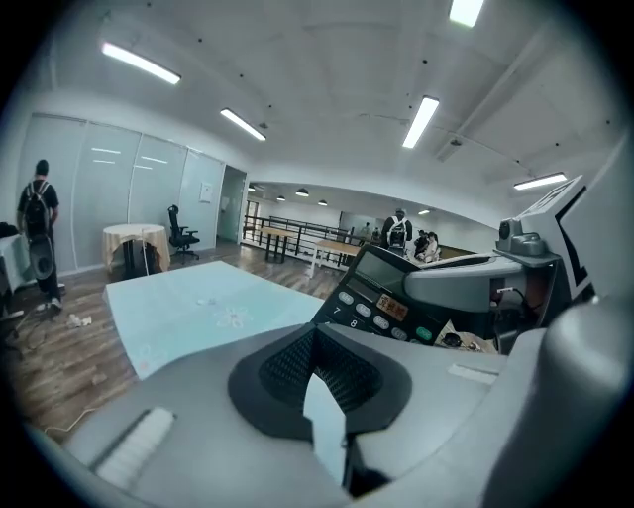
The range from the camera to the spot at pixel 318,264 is 4.09 m.
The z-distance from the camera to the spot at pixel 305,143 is 3.68 m.
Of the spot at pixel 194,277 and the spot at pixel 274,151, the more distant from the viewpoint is the spot at pixel 274,151.
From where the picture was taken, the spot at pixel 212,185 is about 3.18 m away.
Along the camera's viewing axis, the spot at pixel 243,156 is 3.76 m out.
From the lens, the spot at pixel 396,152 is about 3.09 m away.
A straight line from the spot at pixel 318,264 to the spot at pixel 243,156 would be 3.91 m long.
